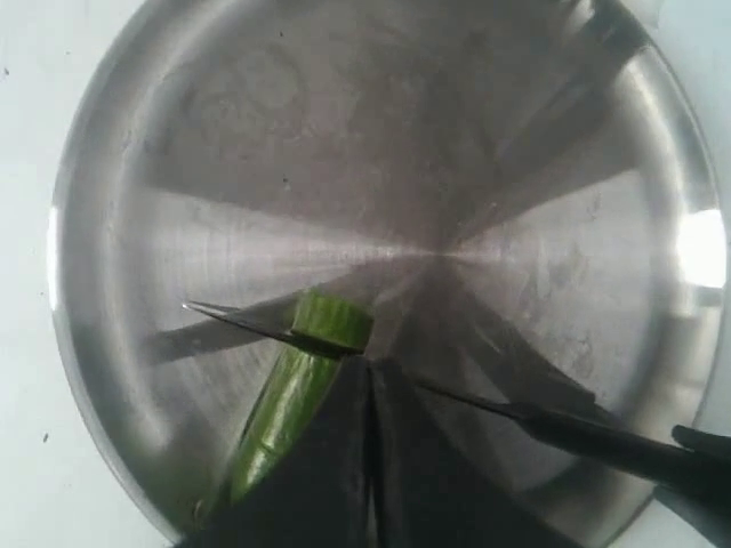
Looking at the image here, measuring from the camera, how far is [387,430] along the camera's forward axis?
0.281 feet

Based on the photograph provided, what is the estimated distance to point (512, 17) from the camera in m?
0.232

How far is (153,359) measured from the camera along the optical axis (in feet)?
0.594

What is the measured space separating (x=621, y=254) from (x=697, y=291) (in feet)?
0.143

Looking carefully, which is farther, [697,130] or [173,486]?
[697,130]

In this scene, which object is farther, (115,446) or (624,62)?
(624,62)

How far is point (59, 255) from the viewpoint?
176 millimetres

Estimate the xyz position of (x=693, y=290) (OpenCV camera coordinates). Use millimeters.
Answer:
(146, 19, 251)

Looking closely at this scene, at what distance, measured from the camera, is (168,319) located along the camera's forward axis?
183 mm

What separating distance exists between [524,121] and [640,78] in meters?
0.058

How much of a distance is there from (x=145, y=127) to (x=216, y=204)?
0.034 m

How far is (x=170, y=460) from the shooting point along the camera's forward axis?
0.590 feet

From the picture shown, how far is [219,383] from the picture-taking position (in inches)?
7.33

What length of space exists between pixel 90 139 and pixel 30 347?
67 millimetres

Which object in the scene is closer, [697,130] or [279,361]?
[279,361]

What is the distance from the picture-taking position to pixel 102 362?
6.95 inches

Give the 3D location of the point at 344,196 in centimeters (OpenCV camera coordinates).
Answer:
(-0.7, -1.9, 20.5)

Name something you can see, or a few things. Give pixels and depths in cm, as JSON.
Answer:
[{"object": "knife", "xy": [548, 421], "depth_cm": 21.5}, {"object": "green vegetable", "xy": [287, 394], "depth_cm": 17.3}, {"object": "steel plate", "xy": [344, 150], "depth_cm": 20.7}]
